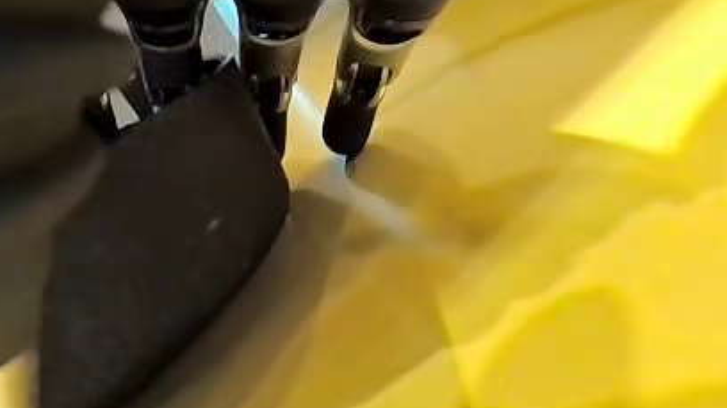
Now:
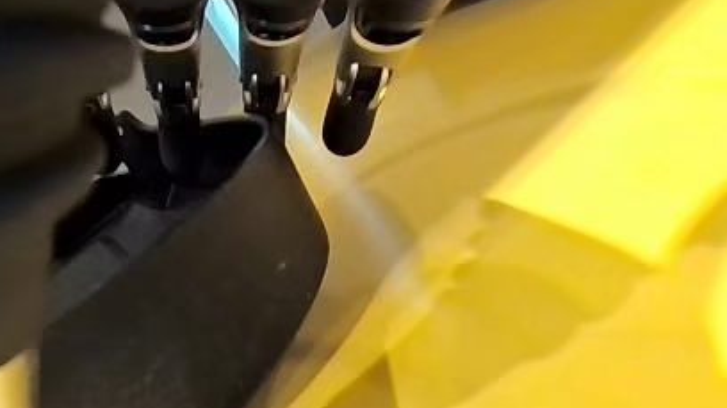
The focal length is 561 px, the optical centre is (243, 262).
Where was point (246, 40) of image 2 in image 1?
on the gripper
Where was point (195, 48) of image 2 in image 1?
on the gripper
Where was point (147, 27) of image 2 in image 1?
on the gripper
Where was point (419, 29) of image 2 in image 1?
on the gripper
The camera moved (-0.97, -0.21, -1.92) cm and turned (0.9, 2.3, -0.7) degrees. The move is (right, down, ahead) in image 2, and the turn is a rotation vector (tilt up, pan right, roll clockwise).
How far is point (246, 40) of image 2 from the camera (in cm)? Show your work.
Same point in image 1: it moves with the camera, so can't triangulate
Depth by eye ~ 14.1 cm
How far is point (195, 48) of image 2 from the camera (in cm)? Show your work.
Same point in image 1: it moves with the camera, so can't triangulate
Depth by eye ~ 14.3 cm
